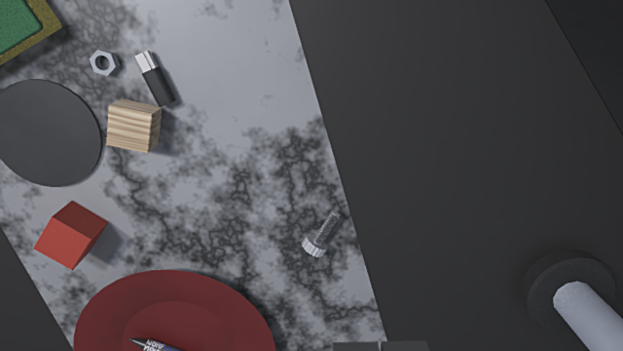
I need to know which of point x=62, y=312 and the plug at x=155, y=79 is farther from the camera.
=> point x=62, y=312
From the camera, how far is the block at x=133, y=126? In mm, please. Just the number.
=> 384
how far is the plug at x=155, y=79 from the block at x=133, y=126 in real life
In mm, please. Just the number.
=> 44
